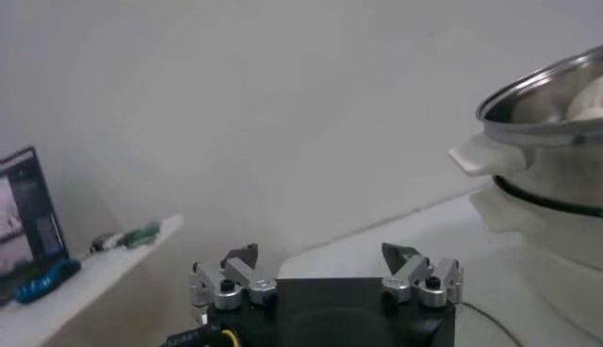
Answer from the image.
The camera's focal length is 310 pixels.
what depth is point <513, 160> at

Close to 26.1 cm.

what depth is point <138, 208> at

Close to 72.0 cm.

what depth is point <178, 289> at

Close to 77.0 cm.

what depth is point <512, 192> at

Close to 29.2 cm.

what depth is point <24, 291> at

Close to 42.5 cm.

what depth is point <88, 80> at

Close to 65.1 cm.

